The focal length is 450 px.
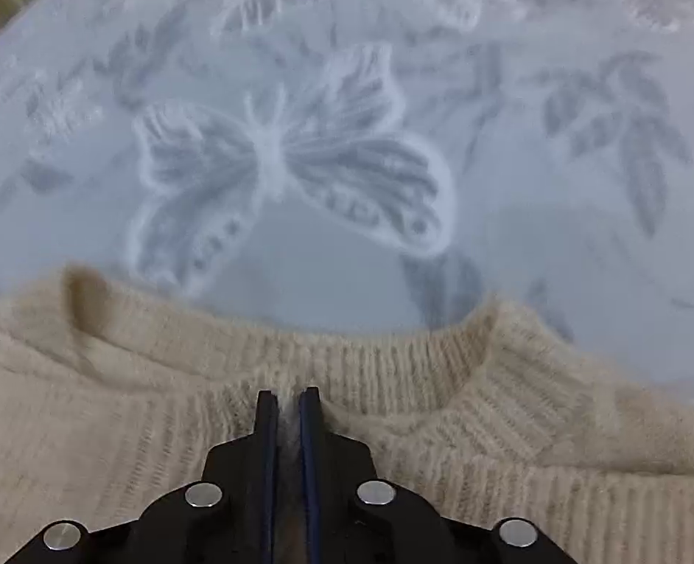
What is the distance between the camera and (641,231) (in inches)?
5.55

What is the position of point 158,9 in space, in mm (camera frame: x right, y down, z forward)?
(-146, -227, 303)

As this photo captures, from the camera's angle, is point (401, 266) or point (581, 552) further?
point (401, 266)

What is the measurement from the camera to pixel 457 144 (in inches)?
6.80

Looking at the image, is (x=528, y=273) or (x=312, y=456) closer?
(x=312, y=456)

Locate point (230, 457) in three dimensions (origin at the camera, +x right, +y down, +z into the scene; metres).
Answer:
(-0.024, 0.037, 0.088)

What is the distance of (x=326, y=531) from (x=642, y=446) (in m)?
0.092

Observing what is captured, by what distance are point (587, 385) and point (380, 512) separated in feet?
0.237

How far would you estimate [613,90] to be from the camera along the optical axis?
0.180 m

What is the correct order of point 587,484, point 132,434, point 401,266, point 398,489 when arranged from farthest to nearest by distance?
point 401,266 → point 132,434 → point 587,484 → point 398,489

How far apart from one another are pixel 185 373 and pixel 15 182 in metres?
0.185

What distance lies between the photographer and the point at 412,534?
6.5 centimetres

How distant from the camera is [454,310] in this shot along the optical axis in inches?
5.40

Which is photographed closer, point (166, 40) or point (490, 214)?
point (490, 214)

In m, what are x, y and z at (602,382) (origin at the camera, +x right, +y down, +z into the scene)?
(0.071, 0.027, 0.110)

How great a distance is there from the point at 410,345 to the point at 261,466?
0.060 meters

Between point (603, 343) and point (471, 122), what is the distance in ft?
0.340

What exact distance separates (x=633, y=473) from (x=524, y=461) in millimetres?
34

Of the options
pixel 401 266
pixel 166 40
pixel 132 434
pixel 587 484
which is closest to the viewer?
pixel 587 484

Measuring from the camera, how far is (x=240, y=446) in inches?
3.62

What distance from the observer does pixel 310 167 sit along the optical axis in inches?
6.94

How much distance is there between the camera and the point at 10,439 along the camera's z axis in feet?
0.408

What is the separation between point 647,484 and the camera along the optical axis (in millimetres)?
95
